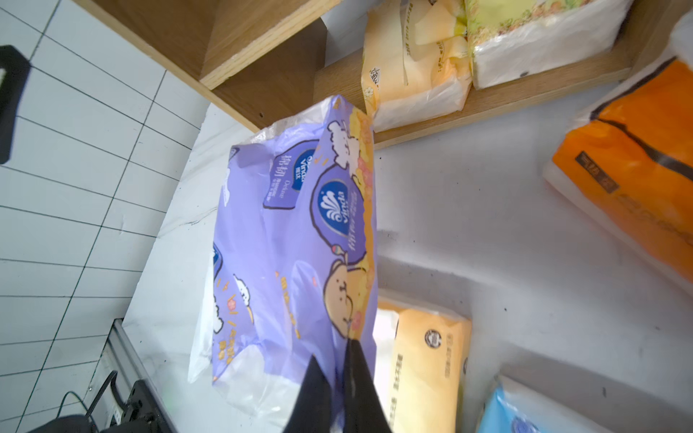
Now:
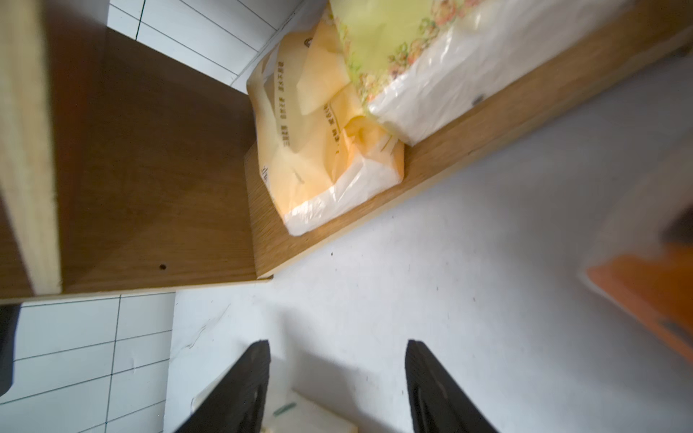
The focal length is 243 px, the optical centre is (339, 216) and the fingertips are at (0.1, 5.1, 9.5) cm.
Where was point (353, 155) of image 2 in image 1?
[449, 76]
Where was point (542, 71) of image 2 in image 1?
[561, 70]
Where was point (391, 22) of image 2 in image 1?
[507, 5]
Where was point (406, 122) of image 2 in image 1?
[486, 68]
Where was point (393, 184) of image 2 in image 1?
[456, 110]
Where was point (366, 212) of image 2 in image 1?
[426, 127]
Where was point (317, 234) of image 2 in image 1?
[380, 136]
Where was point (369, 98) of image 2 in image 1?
[478, 42]
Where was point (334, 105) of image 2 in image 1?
[444, 43]
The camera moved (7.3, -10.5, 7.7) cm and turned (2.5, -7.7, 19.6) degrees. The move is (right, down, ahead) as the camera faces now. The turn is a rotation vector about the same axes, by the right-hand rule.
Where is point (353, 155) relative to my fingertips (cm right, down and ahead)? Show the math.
Match in image 1: (449, 76)
Lens distortion: small, but non-square pixels can throw off triangulation
Depth ≈ 12.6 cm
Right of the camera ≈ 0.7 cm
Down from the camera ≈ -3.0 cm
From the fingertips = (right, down, depth) − fingertips = (0.7, -3.0, 12.6) − (0.1, 5.1, 9.5) = (0.6, -8.1, 3.1) cm
Between the fingers? no
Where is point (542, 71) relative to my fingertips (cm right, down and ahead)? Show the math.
Match in image 1: (561, 70)
Lens distortion: small
Without the rotation = (561, 70) rotated by (-2.5, 7.7, -19.6) degrees = (549, -10)
Parallax in y = -10 − 71 = -81 px
Pixels from centre = -10 − 216 = -226 px
Depth = (focal length × move down − pixels from centre × move ahead) ÷ parallax = (243 × (-10.5) − (-226) × 7.7) ÷ (-81) = (-2551.5 − (-1740.2)) ÷ (-81) = -811.3 ÷ (-81) = 10.0 cm
Right of the camera ≈ 8.4 cm
Down from the camera ≈ -5.6 cm
From the fingertips = (right, down, depth) − fingertips = (8.4, -5.6, 10.0) − (0.1, 5.1, 9.5) = (8.3, -10.7, 0.5) cm
Between the fingers? no
